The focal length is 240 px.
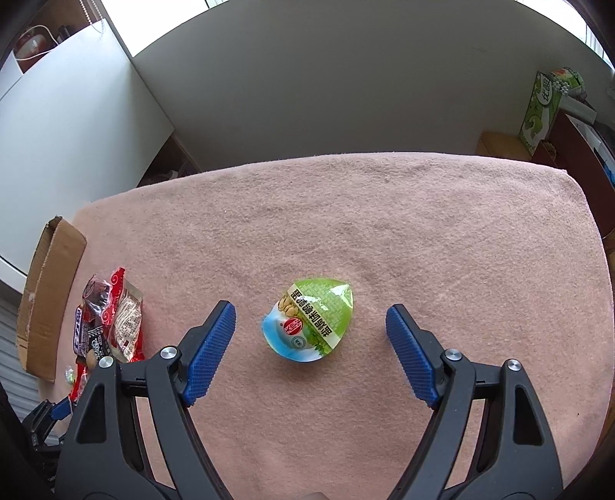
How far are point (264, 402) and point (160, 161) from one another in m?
0.835

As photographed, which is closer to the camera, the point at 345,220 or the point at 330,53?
the point at 345,220

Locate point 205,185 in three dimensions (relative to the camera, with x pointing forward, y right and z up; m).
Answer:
(0.213, -0.102, 0.057)

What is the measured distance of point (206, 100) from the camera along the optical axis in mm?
539

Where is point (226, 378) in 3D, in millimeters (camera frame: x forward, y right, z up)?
(123, -51, -84)

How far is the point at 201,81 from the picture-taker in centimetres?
48.4

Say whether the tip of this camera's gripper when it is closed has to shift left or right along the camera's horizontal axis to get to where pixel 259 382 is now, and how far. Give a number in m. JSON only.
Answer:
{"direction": "left", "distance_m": 0.030}

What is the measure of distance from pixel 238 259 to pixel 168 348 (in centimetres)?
9.7

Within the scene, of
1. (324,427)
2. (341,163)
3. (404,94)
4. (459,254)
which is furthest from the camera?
(404,94)

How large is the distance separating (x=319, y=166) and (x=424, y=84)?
484mm

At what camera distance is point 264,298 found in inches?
5.68

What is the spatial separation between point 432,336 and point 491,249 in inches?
3.35

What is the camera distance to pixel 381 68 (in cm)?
41.8

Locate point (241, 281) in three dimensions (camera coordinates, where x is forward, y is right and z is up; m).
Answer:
(0.154, -0.046, -0.026)

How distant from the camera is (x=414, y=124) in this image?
1.759 ft

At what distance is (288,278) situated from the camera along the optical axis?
147mm

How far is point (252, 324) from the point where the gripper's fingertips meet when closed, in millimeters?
40

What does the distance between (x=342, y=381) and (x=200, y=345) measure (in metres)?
0.076

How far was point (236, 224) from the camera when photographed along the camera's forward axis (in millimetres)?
179

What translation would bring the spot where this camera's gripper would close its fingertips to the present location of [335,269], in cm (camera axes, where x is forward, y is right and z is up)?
(1.3, 1.5, 2.1)

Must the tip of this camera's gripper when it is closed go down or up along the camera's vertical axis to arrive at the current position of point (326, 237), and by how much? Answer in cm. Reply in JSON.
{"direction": "up", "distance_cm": 4.1}

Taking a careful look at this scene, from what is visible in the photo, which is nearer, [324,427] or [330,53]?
[324,427]

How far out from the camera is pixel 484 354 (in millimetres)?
94

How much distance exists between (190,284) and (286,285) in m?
0.079

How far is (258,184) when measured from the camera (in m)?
0.194

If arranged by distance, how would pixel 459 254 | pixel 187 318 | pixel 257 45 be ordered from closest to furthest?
pixel 459 254, pixel 187 318, pixel 257 45

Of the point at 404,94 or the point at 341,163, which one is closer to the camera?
the point at 341,163
